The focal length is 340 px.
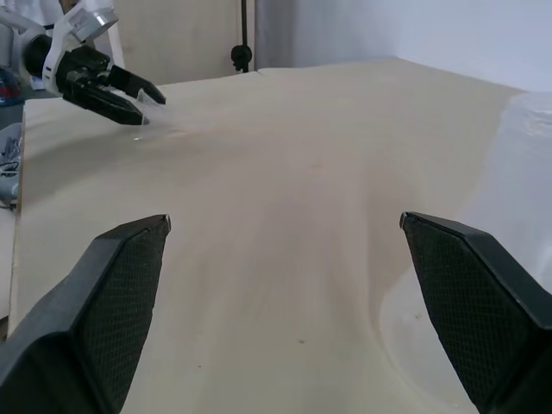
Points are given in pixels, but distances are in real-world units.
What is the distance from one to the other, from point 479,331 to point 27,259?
26.4 centimetres

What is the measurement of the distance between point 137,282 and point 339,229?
0.208 metres

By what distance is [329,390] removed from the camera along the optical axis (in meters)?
0.159

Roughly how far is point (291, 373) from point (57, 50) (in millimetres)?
383

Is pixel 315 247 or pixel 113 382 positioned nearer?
pixel 113 382

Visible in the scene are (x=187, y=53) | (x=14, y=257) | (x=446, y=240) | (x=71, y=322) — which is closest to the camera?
(x=71, y=322)

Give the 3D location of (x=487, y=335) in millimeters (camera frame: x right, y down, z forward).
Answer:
(42, 25, 65)

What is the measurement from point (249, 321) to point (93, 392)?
14.0 cm

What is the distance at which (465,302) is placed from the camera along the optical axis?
7.1cm

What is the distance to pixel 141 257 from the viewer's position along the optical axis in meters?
0.080

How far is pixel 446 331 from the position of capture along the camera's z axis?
0.078m

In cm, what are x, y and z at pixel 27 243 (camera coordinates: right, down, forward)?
(-17.7, 2.7, 24.4)

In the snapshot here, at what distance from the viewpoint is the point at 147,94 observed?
0.437 meters

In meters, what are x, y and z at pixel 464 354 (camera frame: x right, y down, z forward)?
(0.041, 0.031, 0.071)

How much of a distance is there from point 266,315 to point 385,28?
861 mm

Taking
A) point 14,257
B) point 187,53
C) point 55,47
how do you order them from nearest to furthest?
point 14,257
point 55,47
point 187,53

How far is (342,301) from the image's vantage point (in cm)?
20.8

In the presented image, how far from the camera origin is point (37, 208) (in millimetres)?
283

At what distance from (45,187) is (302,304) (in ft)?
0.866

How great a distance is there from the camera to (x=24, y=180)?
32.6 centimetres

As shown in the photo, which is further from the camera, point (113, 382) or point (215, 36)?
point (215, 36)

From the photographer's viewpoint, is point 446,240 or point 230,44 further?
point 230,44

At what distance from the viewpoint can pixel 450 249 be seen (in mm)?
77
